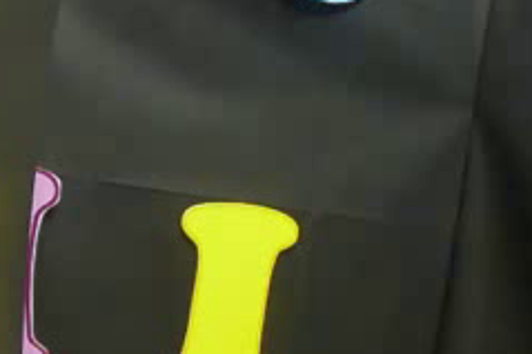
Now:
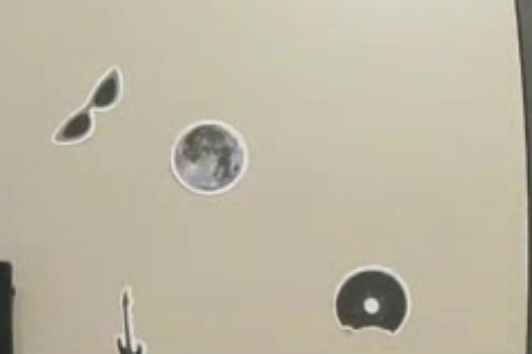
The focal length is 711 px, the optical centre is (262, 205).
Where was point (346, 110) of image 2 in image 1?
out of view
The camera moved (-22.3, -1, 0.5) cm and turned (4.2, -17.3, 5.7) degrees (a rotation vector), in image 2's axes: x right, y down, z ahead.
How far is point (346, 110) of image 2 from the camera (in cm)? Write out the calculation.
In image 1: out of view, so can't triangulate
Estimated depth ≈ 42.4 cm
